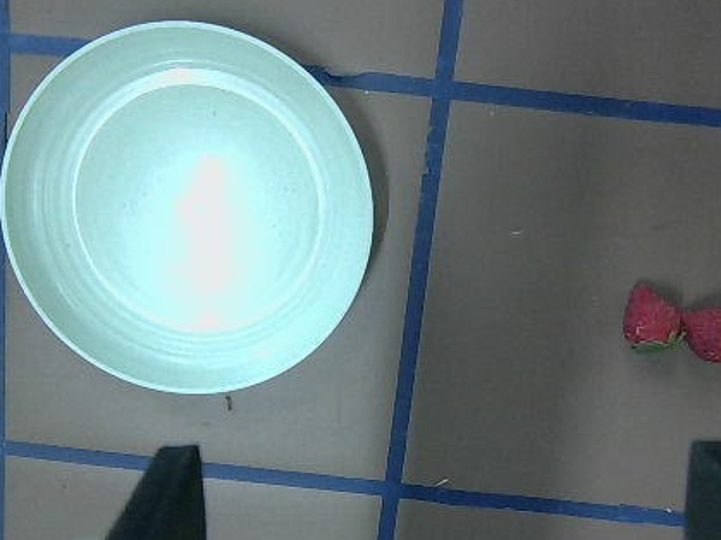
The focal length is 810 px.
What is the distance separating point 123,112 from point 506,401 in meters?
0.269

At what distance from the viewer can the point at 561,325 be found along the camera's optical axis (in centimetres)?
45.7

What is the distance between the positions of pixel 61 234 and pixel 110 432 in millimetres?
123

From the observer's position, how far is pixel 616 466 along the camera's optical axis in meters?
0.474

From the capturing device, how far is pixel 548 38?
1.387 ft

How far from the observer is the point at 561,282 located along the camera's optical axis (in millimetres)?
451

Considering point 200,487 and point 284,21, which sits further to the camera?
point 284,21

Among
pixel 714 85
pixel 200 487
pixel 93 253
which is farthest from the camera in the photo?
pixel 93 253

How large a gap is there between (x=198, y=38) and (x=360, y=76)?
3.38 inches

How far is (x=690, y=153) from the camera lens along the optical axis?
432 millimetres

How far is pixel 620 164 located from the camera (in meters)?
0.435

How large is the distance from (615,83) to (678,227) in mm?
88

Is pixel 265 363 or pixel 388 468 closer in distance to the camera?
pixel 265 363

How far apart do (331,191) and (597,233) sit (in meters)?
0.150

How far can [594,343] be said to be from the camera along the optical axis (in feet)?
1.503

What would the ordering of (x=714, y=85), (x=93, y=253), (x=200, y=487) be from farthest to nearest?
(x=93, y=253) > (x=714, y=85) > (x=200, y=487)

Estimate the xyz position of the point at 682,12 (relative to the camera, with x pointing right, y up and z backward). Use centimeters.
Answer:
(16.9, 13.5, -41.6)

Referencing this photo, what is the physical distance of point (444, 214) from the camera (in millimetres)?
446

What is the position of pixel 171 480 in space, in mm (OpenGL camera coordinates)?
(-30, -33, -128)

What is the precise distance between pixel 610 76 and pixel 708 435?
0.218 meters

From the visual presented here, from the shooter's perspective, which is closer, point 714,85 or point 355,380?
point 714,85

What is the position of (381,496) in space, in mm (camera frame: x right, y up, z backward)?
(13, -137, -486)

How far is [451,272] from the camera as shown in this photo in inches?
17.85
